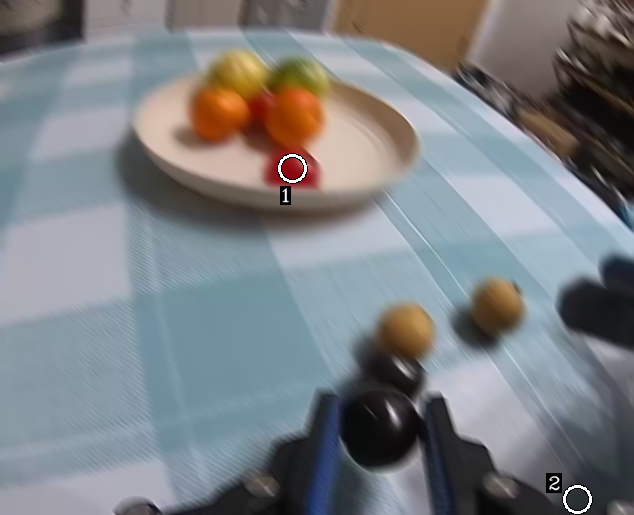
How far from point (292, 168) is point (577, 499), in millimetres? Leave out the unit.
251
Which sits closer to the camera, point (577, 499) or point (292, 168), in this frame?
point (577, 499)
